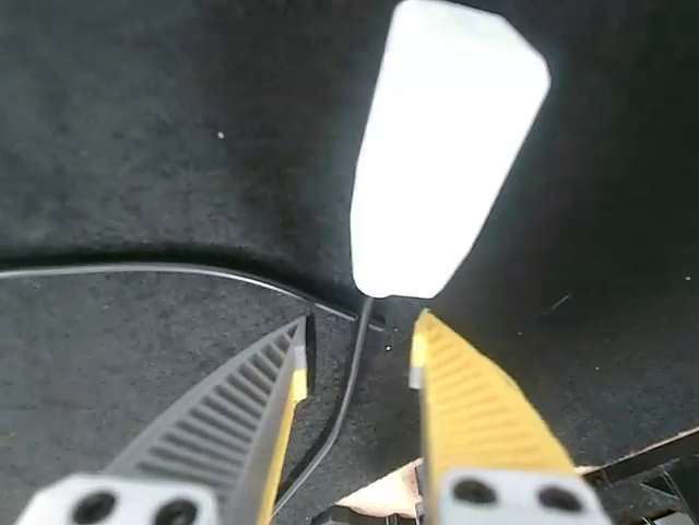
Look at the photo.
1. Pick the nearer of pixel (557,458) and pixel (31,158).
pixel (557,458)
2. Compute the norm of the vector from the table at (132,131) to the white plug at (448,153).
about 2.6 inches
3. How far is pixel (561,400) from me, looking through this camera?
about 6.4 inches
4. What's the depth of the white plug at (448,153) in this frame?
about 3.6 inches
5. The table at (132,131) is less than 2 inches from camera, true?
no
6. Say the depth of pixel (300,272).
about 5.1 inches
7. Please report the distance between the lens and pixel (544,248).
about 5.0 inches
